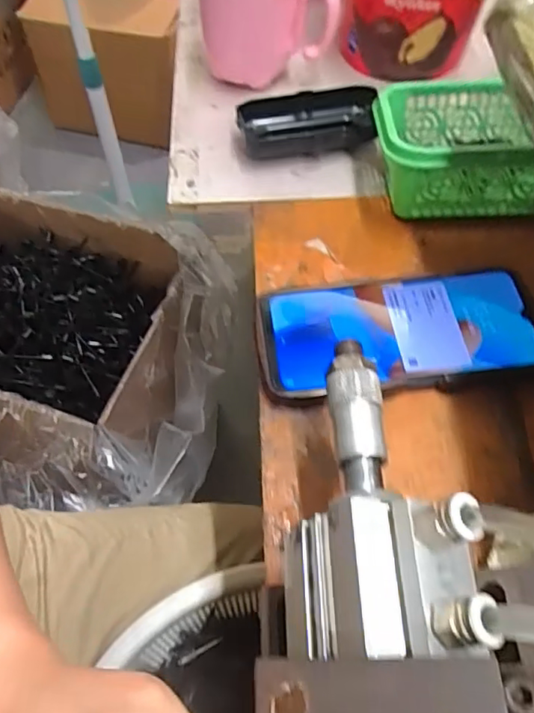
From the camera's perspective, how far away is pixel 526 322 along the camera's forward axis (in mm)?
338

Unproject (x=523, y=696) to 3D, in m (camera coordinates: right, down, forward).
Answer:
(0.085, 0.113, 0.179)

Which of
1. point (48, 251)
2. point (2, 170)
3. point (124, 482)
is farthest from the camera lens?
point (2, 170)

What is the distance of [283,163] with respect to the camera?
0.437 metres

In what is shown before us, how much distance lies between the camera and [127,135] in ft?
5.163

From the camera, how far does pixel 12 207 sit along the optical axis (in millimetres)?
821

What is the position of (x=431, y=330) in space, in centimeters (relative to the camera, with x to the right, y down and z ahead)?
(9.8, -1.5, 33.3)

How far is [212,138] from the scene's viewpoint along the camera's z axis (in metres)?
0.454

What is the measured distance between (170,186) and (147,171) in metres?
1.151

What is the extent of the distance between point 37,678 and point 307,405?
0.197m

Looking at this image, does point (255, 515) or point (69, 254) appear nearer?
point (255, 515)

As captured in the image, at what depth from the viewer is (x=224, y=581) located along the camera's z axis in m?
0.428

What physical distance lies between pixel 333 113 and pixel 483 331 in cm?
22.8

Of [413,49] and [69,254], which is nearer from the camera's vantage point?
[413,49]

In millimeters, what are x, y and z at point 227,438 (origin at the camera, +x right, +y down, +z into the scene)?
(-85, 178, 1152)

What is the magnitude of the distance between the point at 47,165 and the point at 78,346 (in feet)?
3.119

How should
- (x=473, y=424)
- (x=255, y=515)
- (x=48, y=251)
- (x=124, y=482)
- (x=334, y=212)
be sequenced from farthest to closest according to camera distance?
1. (x=48, y=251)
2. (x=124, y=482)
3. (x=255, y=515)
4. (x=334, y=212)
5. (x=473, y=424)

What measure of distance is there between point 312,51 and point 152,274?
0.431m

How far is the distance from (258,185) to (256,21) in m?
0.147

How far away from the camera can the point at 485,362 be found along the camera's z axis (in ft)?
1.052

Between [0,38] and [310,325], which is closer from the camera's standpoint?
[310,325]

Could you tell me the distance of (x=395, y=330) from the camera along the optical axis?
331 millimetres

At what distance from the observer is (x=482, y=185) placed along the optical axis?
37.1 centimetres
